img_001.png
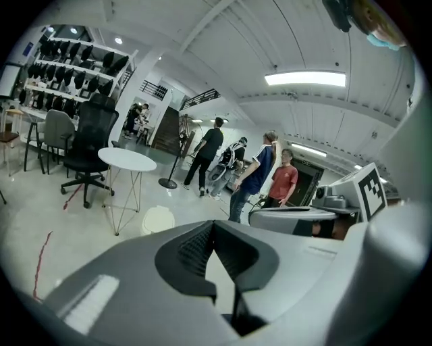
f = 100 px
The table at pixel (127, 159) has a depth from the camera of 64 cm.
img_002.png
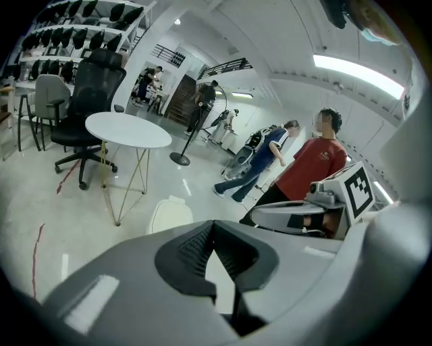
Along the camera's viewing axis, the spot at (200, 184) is 162 cm out.
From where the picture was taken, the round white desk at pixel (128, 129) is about 39 cm away.
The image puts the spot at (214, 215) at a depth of 121 cm.
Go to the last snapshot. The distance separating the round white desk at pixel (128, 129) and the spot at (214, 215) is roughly 119 cm.
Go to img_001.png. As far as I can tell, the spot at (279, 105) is 211 cm from the camera.
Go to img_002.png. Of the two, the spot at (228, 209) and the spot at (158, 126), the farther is the spot at (228, 209).
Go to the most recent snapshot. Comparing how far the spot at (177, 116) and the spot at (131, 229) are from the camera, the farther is the spot at (177, 116).
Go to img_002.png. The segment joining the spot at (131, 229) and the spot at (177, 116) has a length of 388 cm.
